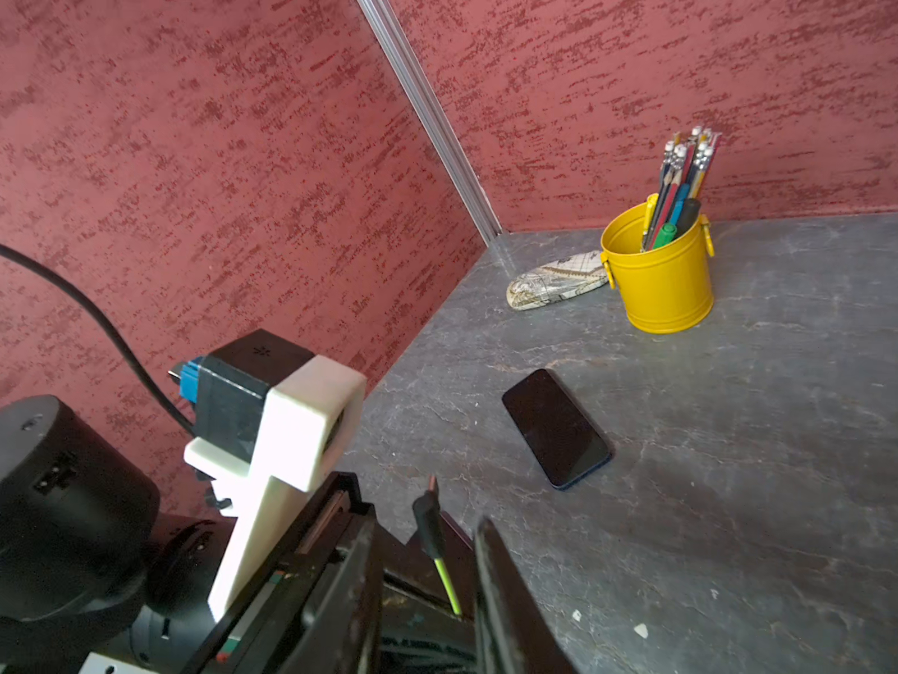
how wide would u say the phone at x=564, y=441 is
The phone at x=564, y=441: about 7 cm.
